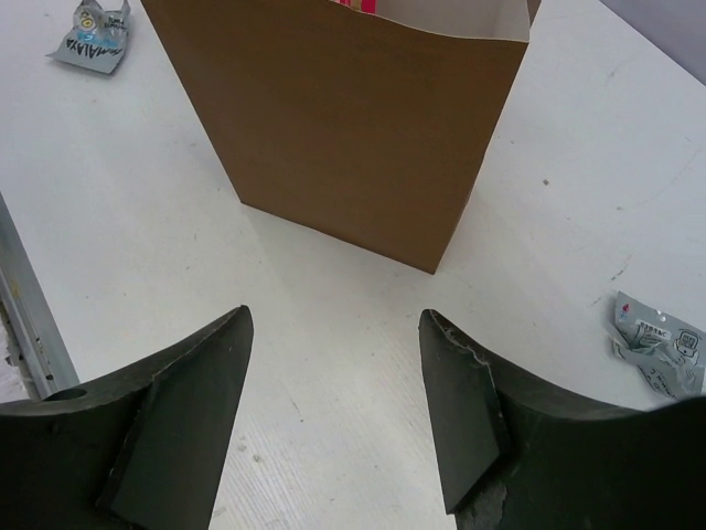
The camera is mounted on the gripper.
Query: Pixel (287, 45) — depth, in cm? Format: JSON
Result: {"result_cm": 20.6}
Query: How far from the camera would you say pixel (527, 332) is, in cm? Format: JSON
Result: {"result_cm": 38.7}
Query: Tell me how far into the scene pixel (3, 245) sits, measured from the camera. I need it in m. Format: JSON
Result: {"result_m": 0.445}
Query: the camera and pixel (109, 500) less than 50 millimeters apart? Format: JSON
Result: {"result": false}
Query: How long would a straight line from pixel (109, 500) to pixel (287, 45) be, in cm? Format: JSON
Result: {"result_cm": 20.1}
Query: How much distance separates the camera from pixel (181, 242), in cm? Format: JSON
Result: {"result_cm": 43.5}
